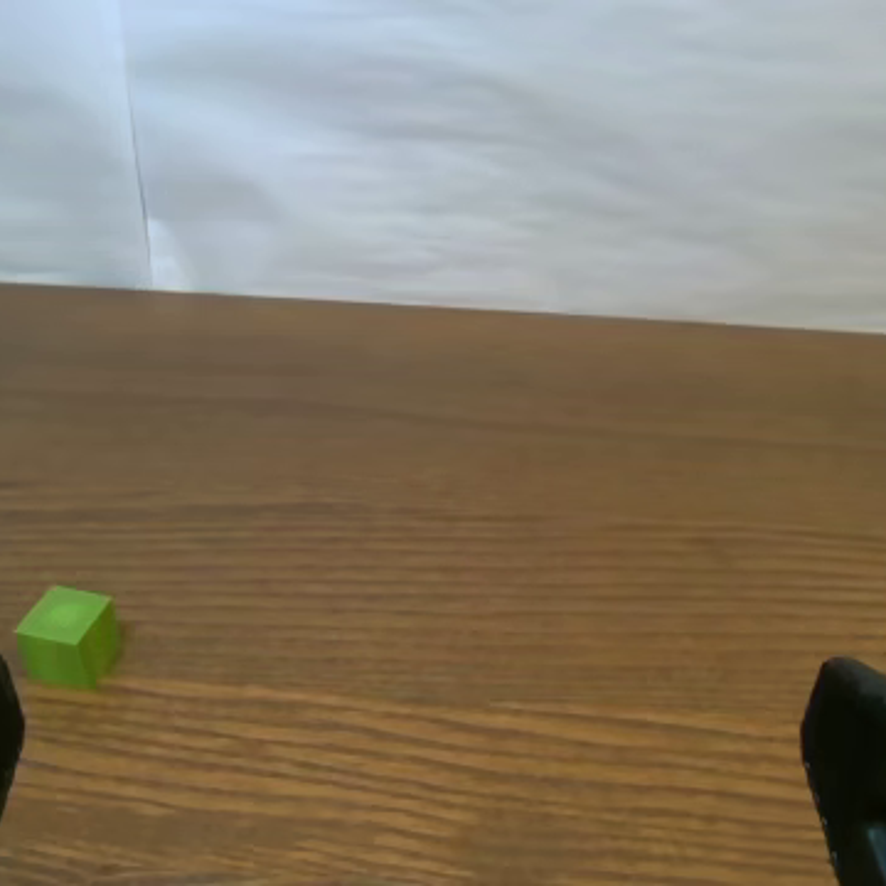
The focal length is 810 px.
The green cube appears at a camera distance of 11.7 in.
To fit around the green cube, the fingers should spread 1.5 in.
